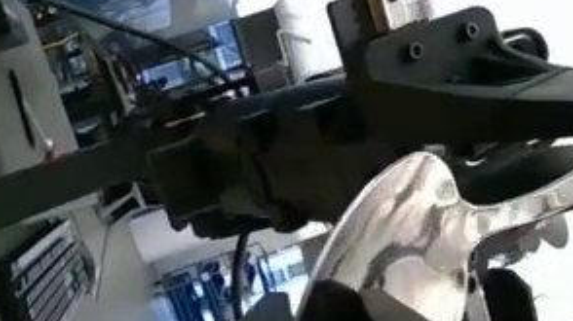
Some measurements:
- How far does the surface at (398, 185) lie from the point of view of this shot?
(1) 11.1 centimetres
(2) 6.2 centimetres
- (1) 11.1 centimetres
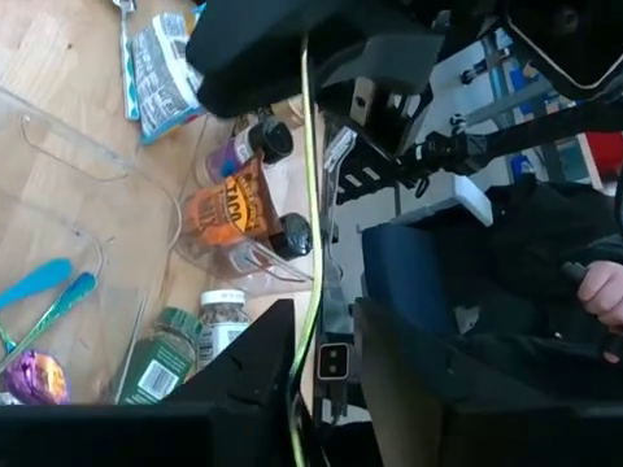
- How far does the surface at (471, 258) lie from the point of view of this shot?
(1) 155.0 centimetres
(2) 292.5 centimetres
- (1) 155.0 centimetres
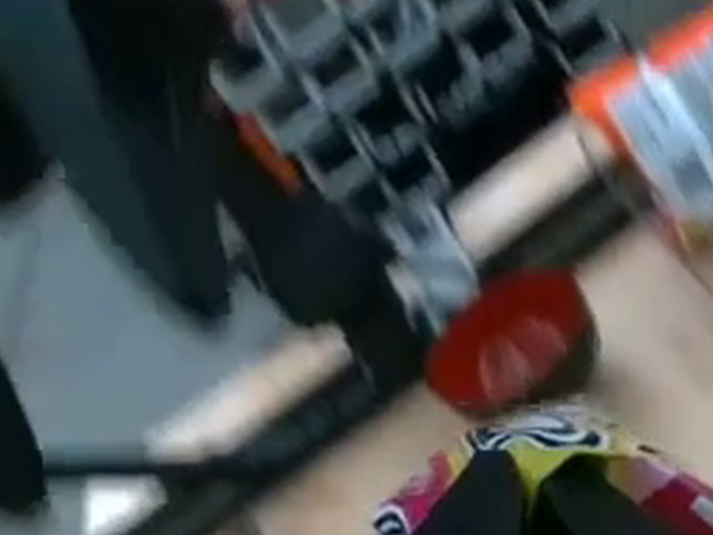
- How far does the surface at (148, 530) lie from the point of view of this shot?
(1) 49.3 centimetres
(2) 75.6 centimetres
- (2) 75.6 centimetres
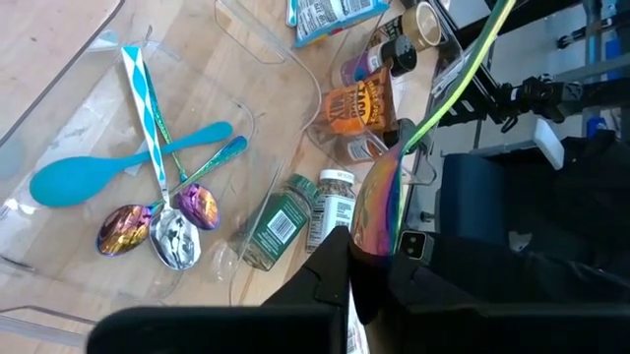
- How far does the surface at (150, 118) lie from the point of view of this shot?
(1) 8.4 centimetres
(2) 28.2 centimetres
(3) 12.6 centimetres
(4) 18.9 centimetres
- (2) 28.2 centimetres
